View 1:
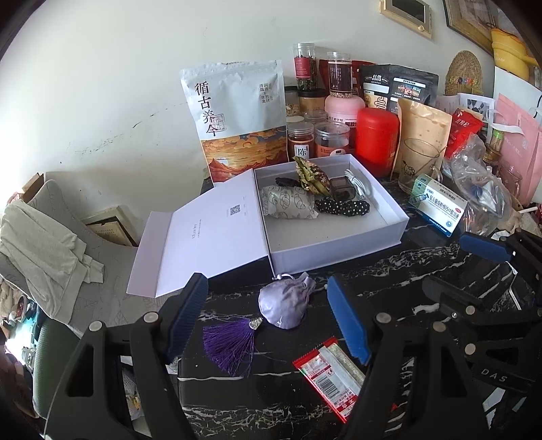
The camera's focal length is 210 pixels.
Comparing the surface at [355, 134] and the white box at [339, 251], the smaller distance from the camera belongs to the white box at [339, 251].
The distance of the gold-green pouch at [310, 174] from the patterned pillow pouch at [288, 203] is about 3.0 in.
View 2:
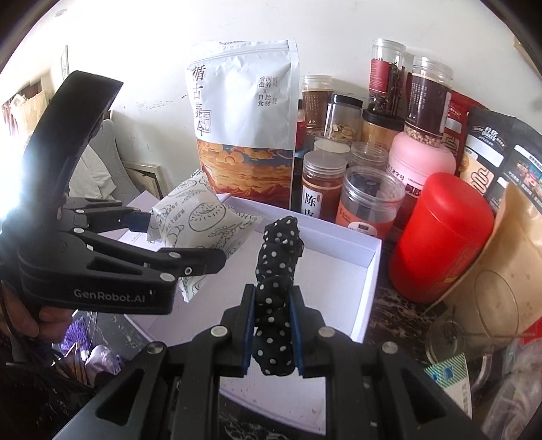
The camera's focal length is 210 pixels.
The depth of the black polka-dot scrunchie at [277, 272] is 4.6 in.
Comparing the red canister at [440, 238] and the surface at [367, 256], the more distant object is the surface at [367, 256].
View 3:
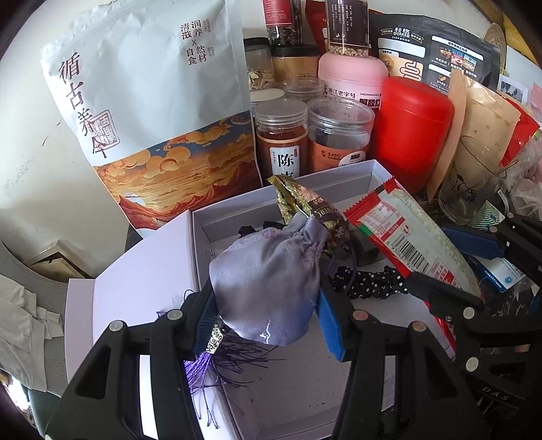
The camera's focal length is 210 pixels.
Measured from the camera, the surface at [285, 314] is 3.6 in away.
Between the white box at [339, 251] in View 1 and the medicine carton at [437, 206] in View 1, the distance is 9.1 in.
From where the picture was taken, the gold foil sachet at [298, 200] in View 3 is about 7.5 in away.
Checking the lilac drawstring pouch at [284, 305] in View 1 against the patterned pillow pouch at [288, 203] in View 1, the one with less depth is the lilac drawstring pouch.
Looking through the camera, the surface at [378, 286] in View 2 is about 10.0 in away.
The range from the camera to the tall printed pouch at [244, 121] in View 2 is 9.8 in.
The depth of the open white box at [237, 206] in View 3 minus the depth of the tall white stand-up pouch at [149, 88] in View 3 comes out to 3.8 in.
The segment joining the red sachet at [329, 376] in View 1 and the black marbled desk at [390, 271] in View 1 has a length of 7.3 in.
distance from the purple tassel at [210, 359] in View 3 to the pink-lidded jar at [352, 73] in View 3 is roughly 13.2 in
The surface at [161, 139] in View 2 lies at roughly 27.0 in from the camera.
